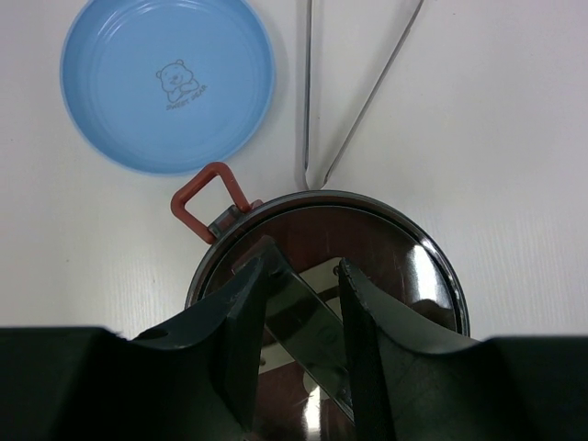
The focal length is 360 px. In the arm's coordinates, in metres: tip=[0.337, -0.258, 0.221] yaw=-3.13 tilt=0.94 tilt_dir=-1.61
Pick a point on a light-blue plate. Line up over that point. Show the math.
Light-blue plate: at (168, 78)
Where the gripper would land: (296, 262)
Offset right in the image ~ -0.121 m
Offset up in the image ~ 0.175 m
Image right, in the arm's axes = (cos(yaw), sin(yaw)) = (cos(-3.13), sin(-3.13)) = (-1.000, -0.012)
Image up, in the arm's axes = (-sin(yaw), cos(yaw)) = (0.012, -1.000)
Move = offset right * image right + offset up * image up = -0.121 * (-1.000, -0.012) + 0.175 * (0.012, -1.000) = (0.123, -0.174) m
Goal = tip + move = (0.337, -0.258) + (0.123, -0.174) = (0.460, -0.432) m
Length of the move = sqrt(0.123**2 + (-0.174)**2) = 0.213 m
Lined up already (within 0.02 m)? 0.213 >= 0.02, so no
